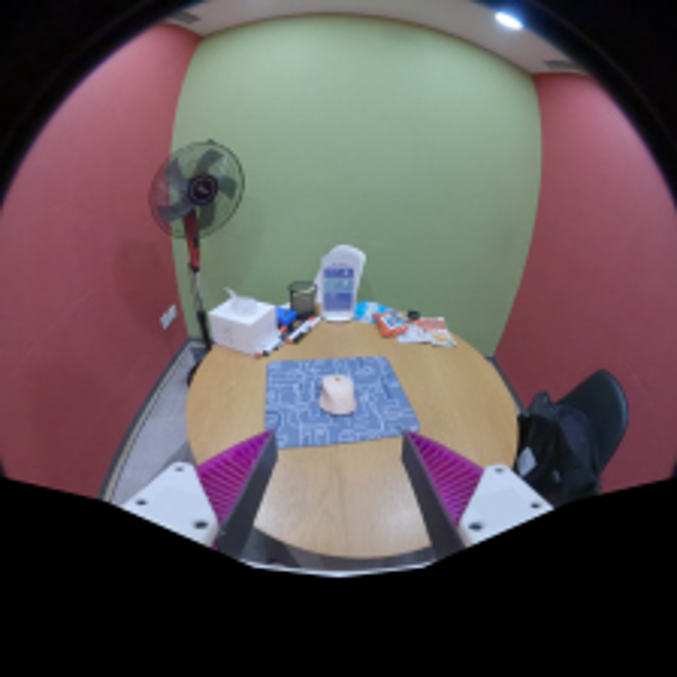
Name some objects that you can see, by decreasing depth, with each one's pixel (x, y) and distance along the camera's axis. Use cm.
1. snack packet: [367, 312]; 88.8 cm
2. black standing fan: [200, 185]; 82.5 cm
3. snack packet: [433, 330]; 81.5 cm
4. snack packet: [391, 324]; 78.4 cm
5. black mesh pen holder: [303, 294]; 78.1 cm
6. white tissue box: [246, 333]; 61.7 cm
7. white computer mouse: [336, 391]; 50.8 cm
8. blue patterned mouse pad: [294, 415]; 49.8 cm

